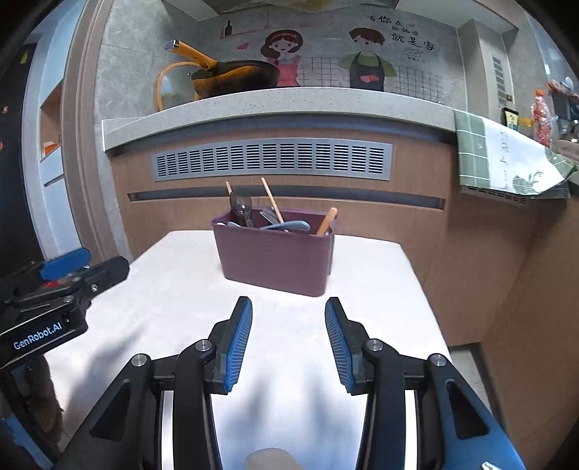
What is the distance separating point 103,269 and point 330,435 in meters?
0.231

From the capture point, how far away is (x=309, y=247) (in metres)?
0.293

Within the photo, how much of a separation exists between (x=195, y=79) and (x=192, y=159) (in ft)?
1.140

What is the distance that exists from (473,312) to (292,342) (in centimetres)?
68.6

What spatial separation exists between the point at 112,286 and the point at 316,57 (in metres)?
1.103

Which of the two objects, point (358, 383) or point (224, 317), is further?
point (224, 317)

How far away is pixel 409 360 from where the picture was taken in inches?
2.71

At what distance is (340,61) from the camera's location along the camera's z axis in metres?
0.728

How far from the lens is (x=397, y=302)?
0.308 meters

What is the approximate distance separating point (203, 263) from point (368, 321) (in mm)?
319

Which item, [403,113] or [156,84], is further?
[156,84]

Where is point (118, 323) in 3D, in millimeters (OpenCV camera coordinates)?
(-268, 123, 261)

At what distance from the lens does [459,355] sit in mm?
650

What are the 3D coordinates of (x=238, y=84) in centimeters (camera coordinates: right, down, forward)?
(-15.3, -49.9, 54.6)

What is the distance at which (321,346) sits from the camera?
0.249 meters

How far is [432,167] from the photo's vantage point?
0.396 m

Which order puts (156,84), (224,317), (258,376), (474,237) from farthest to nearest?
(156,84), (474,237), (224,317), (258,376)

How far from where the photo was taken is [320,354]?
0.783 feet

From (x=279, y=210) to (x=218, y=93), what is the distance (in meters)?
0.518

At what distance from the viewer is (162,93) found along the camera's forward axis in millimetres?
619

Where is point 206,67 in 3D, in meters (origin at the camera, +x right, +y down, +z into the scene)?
(-0.236, -0.515, 0.459)

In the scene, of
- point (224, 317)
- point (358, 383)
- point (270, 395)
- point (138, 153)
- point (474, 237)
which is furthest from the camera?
point (138, 153)

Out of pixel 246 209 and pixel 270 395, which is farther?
pixel 246 209
